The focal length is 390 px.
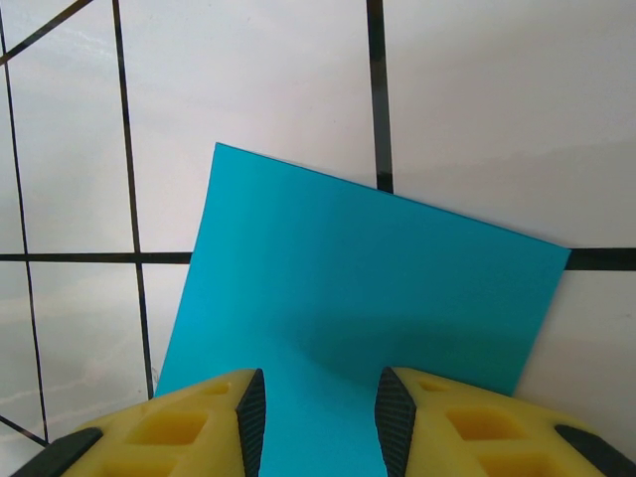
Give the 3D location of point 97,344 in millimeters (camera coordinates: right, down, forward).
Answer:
(-94, 44, 167)

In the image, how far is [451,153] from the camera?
0.263ft

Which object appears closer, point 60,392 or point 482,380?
point 482,380

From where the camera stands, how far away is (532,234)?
0.074 m

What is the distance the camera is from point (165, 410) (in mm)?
71

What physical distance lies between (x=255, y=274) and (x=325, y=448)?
0.164 feet

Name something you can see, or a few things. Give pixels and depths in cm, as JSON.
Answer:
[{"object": "paper", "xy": [368, 288], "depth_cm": 9.2}]

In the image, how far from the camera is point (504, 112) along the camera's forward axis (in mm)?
74

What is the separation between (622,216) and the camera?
0.066 metres

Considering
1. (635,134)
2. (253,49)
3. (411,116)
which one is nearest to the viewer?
(635,134)

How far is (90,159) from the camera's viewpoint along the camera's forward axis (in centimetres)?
15.7

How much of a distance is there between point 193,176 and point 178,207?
13mm

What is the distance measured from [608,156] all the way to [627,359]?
0.035 meters

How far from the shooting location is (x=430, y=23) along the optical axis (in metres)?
0.080

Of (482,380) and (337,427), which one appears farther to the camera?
(337,427)

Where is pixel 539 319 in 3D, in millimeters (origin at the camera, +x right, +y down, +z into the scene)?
(42, 15, 74)

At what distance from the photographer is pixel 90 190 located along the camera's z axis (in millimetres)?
159

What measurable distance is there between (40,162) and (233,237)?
131mm
